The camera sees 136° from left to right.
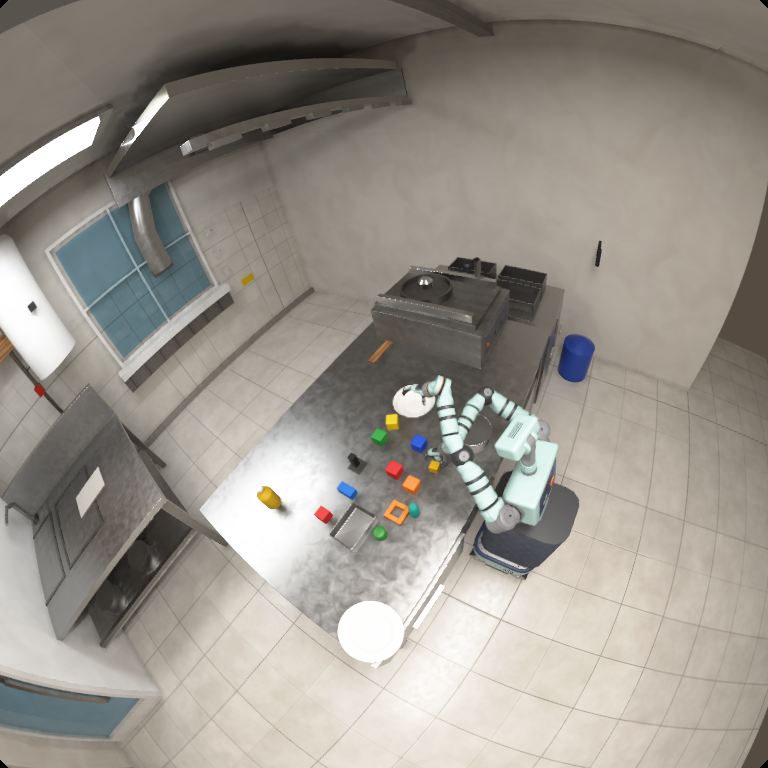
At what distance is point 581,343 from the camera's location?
102.05 inches

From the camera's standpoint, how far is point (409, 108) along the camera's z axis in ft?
7.165

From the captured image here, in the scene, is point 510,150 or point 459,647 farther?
point 510,150

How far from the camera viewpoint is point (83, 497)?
177.1cm

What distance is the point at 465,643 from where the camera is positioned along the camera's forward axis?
1574 mm

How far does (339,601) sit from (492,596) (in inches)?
46.53

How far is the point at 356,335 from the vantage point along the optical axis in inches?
156.05

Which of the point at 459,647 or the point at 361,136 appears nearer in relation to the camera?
the point at 459,647

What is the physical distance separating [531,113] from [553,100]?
224 mm

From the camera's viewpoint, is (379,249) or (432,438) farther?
(379,249)

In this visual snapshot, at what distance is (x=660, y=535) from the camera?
1642 millimetres

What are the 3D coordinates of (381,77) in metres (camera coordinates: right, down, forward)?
(-0.023, -2.795, 2.016)

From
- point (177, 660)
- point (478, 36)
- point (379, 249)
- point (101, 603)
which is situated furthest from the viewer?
point (379, 249)

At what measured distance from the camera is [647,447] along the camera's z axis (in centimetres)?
215.7

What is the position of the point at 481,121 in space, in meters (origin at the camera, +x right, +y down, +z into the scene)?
(0.808, -2.175, 1.980)

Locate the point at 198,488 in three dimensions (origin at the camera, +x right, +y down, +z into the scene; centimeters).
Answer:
(-187.8, 105.8, 279.4)

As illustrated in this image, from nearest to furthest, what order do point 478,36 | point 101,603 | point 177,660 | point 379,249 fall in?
1. point 478,36
2. point 101,603
3. point 177,660
4. point 379,249

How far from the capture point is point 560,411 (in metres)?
2.642

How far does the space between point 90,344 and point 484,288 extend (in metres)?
3.855

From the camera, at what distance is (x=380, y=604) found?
3.742ft

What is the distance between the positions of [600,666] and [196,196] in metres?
5.700

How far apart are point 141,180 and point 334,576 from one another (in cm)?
373.3

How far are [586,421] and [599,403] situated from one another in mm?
280
